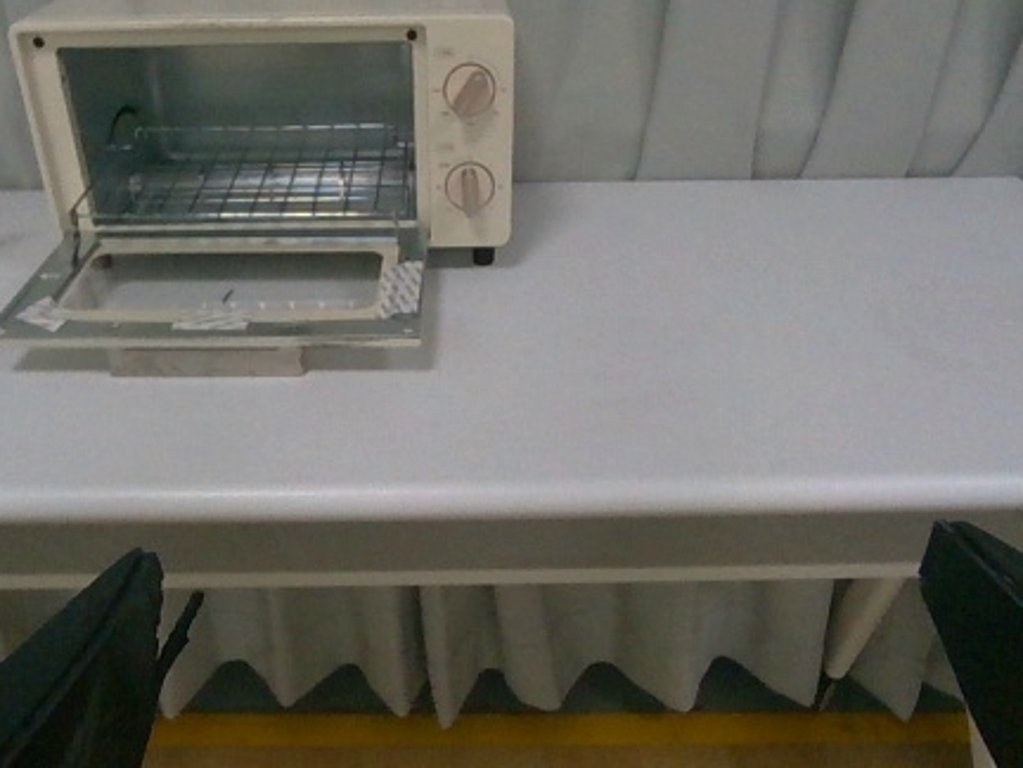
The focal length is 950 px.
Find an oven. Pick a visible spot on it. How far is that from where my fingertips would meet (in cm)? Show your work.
Where the fingertips would meet: pixel (503, 555), depth ≈ 10.0 cm
Oven: pixel (264, 143), depth ≈ 83.7 cm
Ahead = object depth - fingertip depth = 83.7 - 10.0 = 73.7 cm
Right of the fingertips ≈ -15.5 cm
Down from the fingertips ≈ -20.0 cm
Straight-line distance = √(ahead² + right² + down²) = √(73.7² + (-15.5)² + (-20.0)²) = 77.9 cm
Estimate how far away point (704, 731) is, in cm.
117.6
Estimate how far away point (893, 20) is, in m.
0.74
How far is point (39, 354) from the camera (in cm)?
64.2
